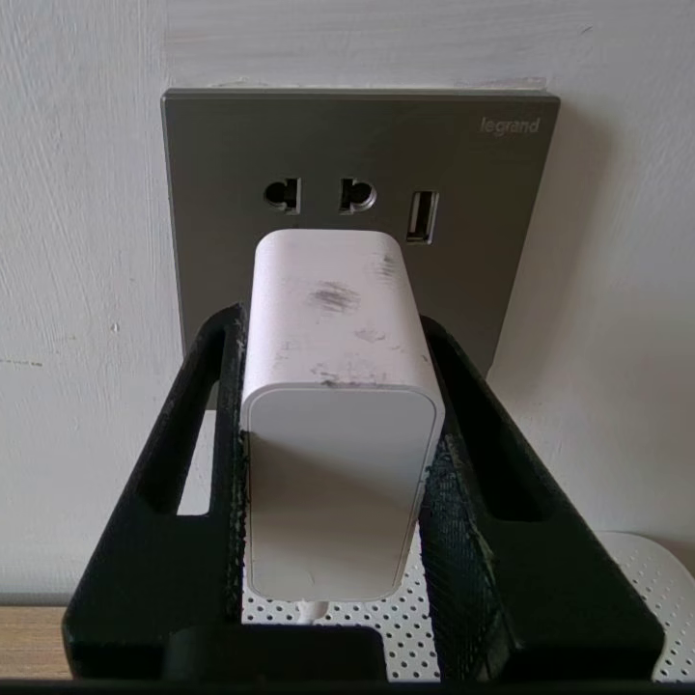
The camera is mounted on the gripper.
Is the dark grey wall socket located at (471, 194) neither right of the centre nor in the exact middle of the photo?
no
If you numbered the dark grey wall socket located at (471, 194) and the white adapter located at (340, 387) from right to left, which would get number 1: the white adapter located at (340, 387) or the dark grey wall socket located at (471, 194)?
the dark grey wall socket
